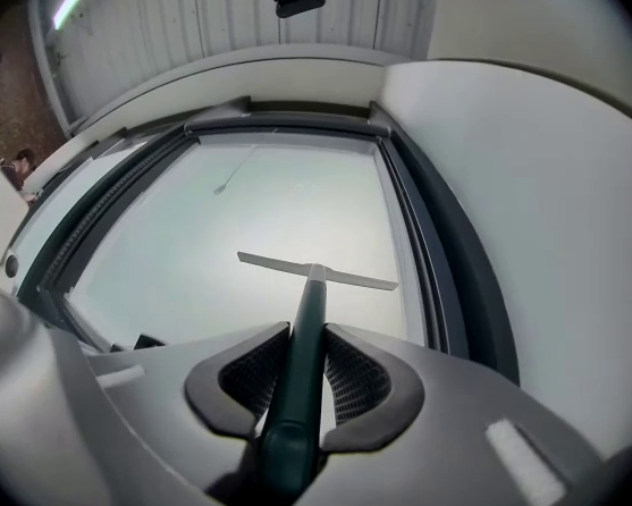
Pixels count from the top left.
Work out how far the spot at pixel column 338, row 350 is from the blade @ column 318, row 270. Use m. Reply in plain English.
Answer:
Close to 0.084 m.
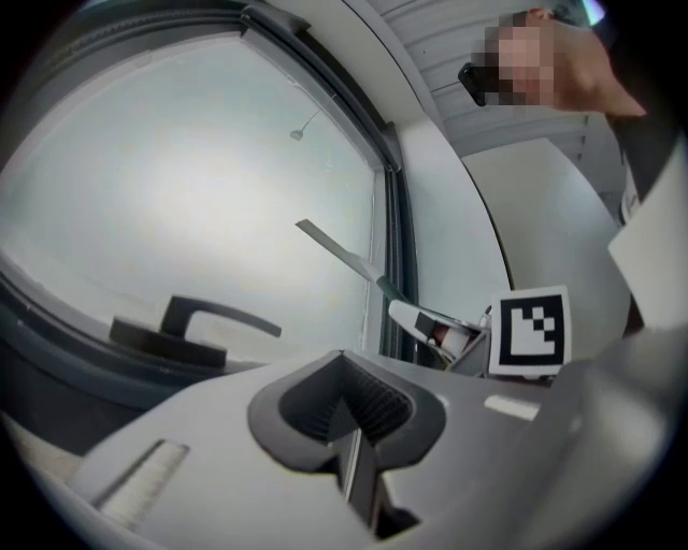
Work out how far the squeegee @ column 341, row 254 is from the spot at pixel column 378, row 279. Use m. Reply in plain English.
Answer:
Close to 0.079 m.
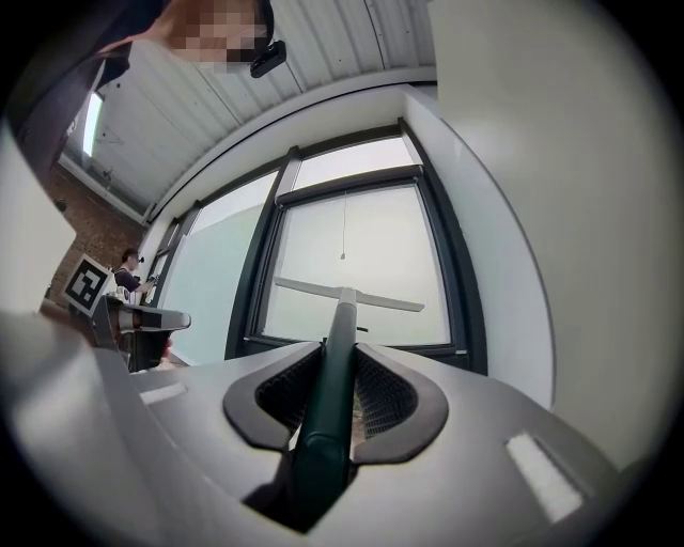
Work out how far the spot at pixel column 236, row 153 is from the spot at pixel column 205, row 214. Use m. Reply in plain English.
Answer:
Close to 0.858 m.
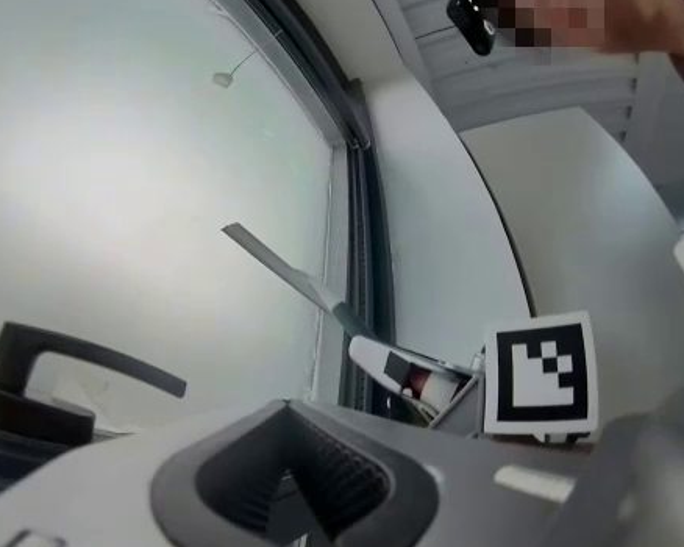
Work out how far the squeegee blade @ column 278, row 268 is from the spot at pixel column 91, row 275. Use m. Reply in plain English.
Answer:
Close to 0.196 m.
